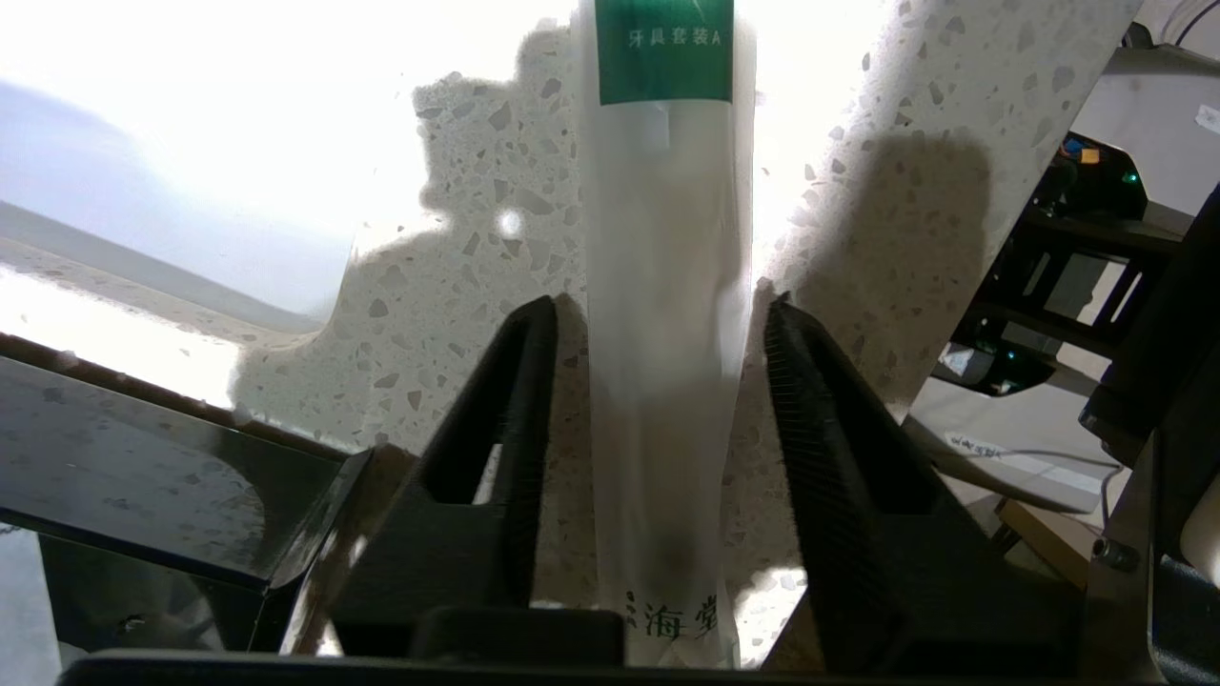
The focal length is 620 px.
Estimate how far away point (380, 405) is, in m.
0.14
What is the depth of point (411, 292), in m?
0.13
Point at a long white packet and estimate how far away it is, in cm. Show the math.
Pixel: (662, 315)
Edges: (588, 334), (745, 332)
Apparent size = sqrt((745 - 588)^2 + (334 - 332)^2) = 157 px
Real size ≈ 3.2 cm
Distance from the camera = focal length * real size / apparent size = 620 * 3.2 / 157 = 12.6 cm
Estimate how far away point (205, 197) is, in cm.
12.2
